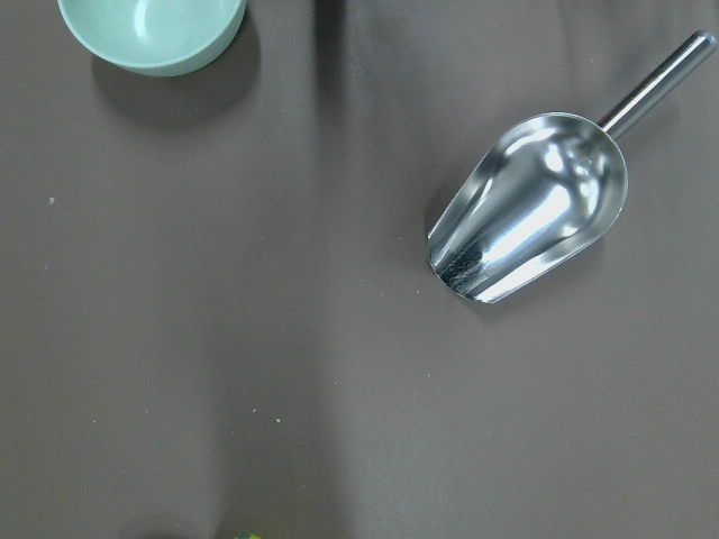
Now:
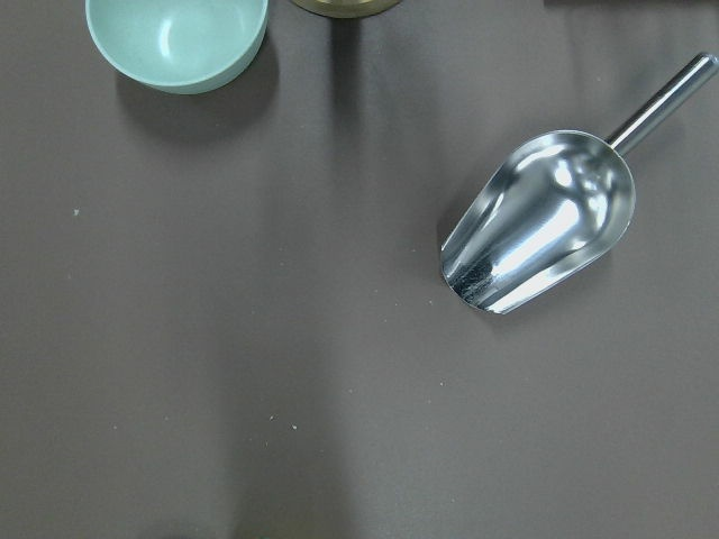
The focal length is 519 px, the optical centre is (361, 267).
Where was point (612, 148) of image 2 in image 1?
[604, 132]
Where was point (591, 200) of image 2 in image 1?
[582, 185]
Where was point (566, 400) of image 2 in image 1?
[556, 391]
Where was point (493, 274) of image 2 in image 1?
[482, 262]
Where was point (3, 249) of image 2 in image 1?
out of view
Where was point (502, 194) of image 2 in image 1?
[491, 179]
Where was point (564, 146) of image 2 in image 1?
[555, 130]
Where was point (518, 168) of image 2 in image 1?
[508, 153]
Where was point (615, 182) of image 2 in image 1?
[607, 167]
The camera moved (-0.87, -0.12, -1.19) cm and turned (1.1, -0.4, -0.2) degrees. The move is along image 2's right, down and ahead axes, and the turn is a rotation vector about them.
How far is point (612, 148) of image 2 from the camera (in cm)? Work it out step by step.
Match in image 1: (604, 132)
Lens distortion: small
Corrected for the turn = (604, 132) rotated by (-1.1, 0.4, 0.2) degrees = (608, 143)
Parallax in y = 143 - 148 = -5 px, too small to triangulate
Depth: about 37.1 cm
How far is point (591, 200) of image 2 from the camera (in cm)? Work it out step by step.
Match in image 1: (582, 185)
Lens distortion: small
Corrected for the turn = (582, 185) rotated by (-1.1, 0.4, 0.2) degrees = (586, 196)
Parallax in x = 586 - 591 = -5 px, too small to triangulate
Depth: about 38.1 cm
